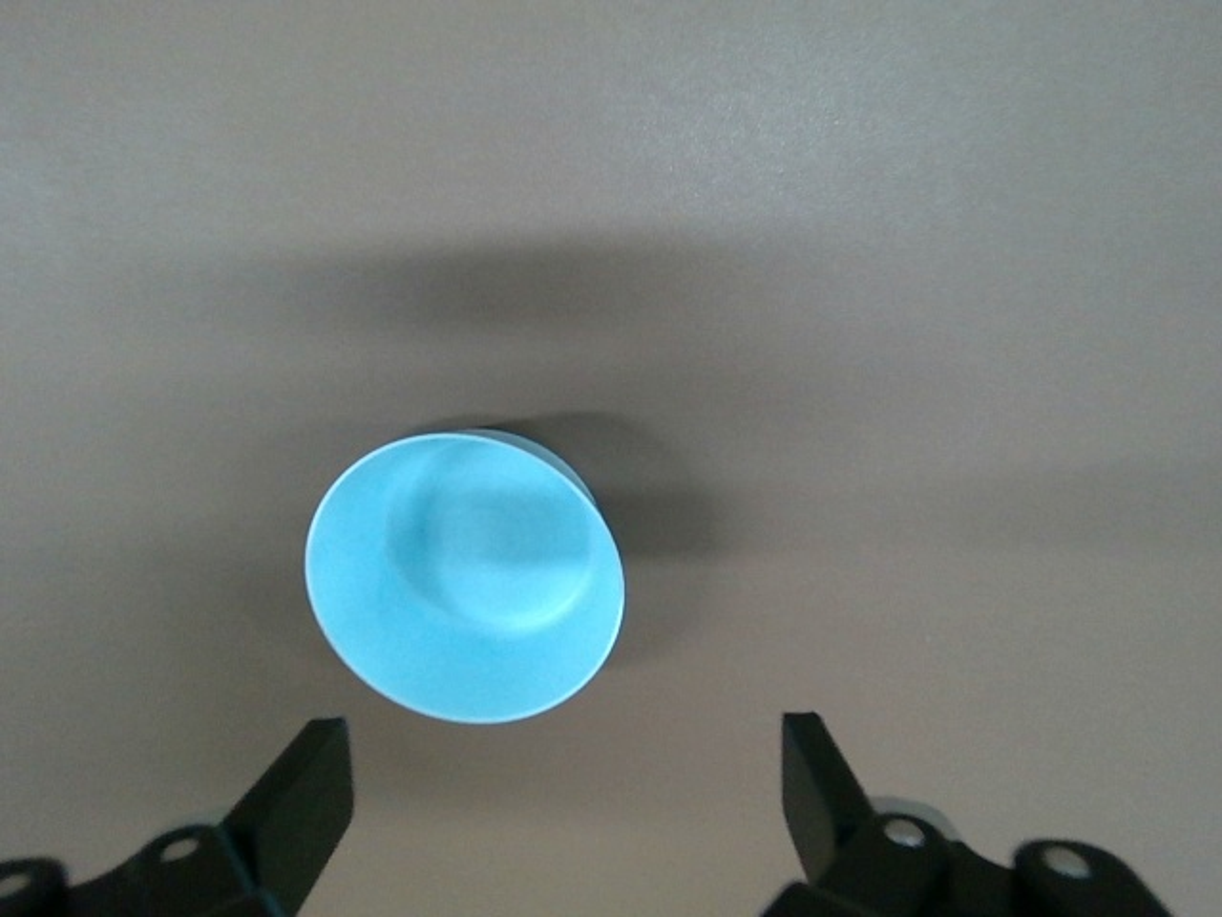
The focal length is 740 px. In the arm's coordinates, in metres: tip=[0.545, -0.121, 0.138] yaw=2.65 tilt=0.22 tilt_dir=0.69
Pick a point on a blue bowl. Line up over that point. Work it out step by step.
Blue bowl: at (464, 572)
Where the gripper would land: (615, 495)
Offset right in the picture ≈ -0.065 m
Offset up in the picture ≈ -0.037 m
Picture right, in the arm's axes = (cos(yaw), sin(yaw)) = (cos(2.65), sin(2.65)) = (-0.882, 0.472)
Picture up, in the arm's axes = (-sin(yaw), cos(yaw)) = (-0.472, -0.882)
Move = offset right * picture right + offset up * picture up = -0.065 * (-0.882, 0.472) + (-0.037) * (-0.472, -0.882) = (0.075, 0.002) m
Goal = tip + move = (0.545, -0.121) + (0.075, 0.002) = (0.620, -0.119) m
Length of the move = sqrt(0.075^2 + 0.002^2) = 0.075 m
Lined up before moving (within 0.02 m)? 0.075 >= 0.02, so no
